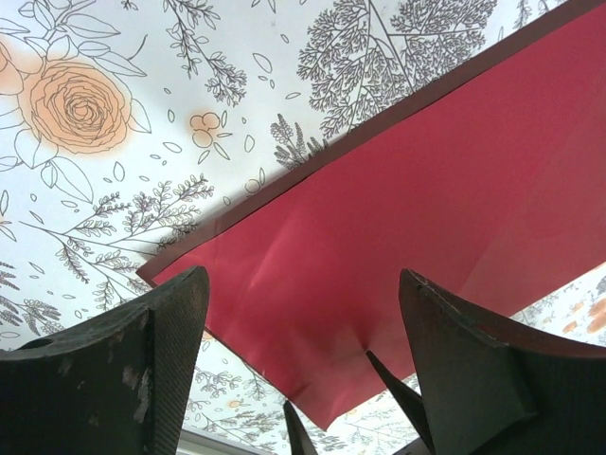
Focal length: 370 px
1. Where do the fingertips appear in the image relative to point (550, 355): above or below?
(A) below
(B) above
B
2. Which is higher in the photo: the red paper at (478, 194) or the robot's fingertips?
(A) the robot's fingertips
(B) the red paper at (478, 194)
B
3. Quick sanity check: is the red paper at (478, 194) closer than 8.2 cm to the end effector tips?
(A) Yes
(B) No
B
